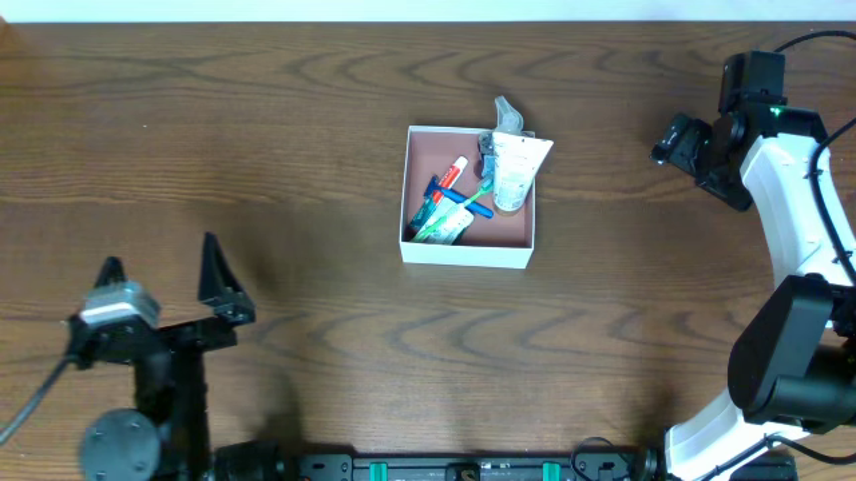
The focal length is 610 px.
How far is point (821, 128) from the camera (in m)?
0.577
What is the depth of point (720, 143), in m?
0.623
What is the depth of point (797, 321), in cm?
44.7
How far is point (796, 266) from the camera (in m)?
0.476
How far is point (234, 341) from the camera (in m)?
0.552
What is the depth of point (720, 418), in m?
0.578
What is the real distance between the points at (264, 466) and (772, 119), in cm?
63.9
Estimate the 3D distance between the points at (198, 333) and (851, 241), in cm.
53.2
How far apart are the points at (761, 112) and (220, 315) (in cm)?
54.7
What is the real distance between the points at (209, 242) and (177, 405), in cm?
14.2
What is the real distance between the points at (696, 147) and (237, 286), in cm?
57.8
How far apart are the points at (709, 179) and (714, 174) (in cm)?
3.4
